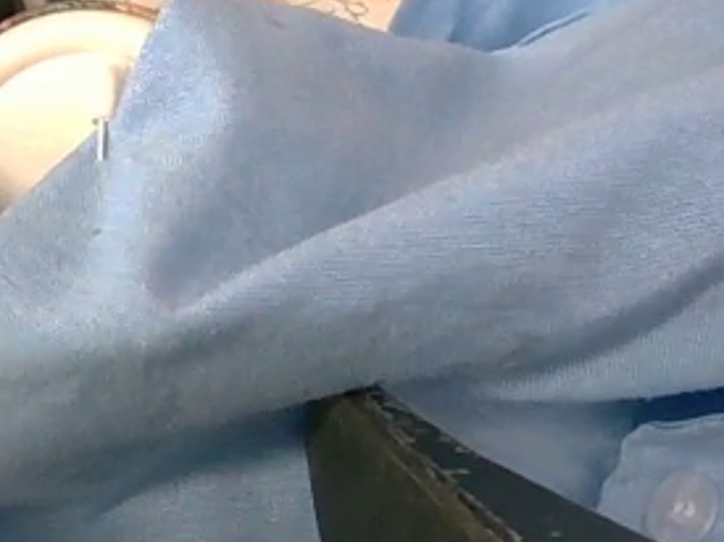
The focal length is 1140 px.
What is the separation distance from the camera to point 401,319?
0.408 feet

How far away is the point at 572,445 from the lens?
0.15 metres

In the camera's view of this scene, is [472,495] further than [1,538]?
No

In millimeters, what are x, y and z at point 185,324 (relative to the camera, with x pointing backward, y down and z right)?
(-113, 5, -18)

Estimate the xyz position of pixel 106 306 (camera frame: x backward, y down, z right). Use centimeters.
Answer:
(-11.1, 0.4, -2.5)

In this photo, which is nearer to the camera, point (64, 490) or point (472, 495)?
point (472, 495)

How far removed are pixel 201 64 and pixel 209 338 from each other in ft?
0.09

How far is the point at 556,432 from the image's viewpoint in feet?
0.47

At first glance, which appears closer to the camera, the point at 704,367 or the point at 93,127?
the point at 93,127

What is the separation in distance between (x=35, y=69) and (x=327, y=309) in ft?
0.14

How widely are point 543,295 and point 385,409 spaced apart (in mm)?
20

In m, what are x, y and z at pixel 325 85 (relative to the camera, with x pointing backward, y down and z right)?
(-0.127, -0.020, -0.004)

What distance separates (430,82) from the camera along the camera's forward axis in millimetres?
140

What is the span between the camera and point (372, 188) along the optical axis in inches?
5.06

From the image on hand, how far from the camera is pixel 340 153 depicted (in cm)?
12.6

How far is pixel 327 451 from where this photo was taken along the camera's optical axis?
136 millimetres

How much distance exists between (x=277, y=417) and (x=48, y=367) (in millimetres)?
31

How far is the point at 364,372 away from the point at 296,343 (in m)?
0.01

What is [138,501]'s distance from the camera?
13.3 cm

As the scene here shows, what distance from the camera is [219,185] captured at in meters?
0.12

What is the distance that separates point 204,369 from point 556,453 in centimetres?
4.8
